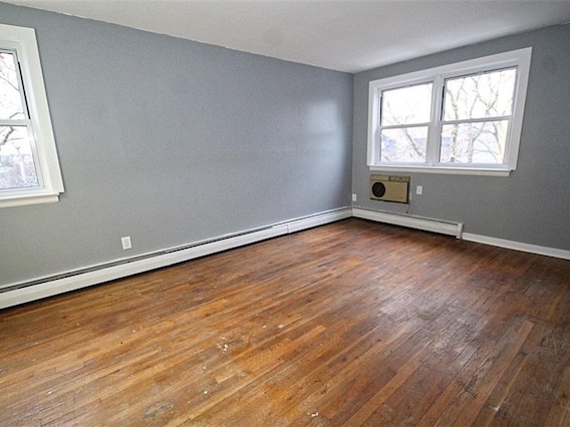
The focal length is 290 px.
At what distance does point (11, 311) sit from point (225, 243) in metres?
1.95

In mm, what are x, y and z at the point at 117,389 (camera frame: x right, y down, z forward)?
(-888, 935, 1541)

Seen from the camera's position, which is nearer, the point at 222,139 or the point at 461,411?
the point at 461,411

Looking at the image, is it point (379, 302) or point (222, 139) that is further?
point (222, 139)

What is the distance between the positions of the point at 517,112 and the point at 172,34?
3.69m

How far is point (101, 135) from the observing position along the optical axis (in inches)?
103

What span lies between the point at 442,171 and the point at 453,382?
9.87ft

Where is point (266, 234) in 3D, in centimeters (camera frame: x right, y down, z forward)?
(-25, 27, 391)

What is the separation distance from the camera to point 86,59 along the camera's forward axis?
245 centimetres

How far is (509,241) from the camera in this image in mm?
3446

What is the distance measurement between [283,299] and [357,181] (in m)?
3.08

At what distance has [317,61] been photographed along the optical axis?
3.91 metres

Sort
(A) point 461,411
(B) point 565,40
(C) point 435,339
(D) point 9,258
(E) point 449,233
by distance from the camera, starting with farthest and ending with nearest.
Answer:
(E) point 449,233 → (B) point 565,40 → (D) point 9,258 → (C) point 435,339 → (A) point 461,411

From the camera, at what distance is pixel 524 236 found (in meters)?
3.34

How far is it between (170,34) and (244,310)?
268cm

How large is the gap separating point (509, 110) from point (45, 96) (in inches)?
179

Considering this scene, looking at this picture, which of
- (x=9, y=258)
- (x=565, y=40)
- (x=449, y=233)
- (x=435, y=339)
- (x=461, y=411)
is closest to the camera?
(x=461, y=411)

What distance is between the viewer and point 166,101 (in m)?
2.91

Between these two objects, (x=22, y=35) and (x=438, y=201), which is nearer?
(x=22, y=35)

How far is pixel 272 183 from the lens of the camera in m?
3.93

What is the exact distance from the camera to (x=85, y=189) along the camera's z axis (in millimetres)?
2592

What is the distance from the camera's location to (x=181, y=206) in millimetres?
3164

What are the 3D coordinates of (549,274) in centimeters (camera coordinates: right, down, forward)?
(248, 57, 277)
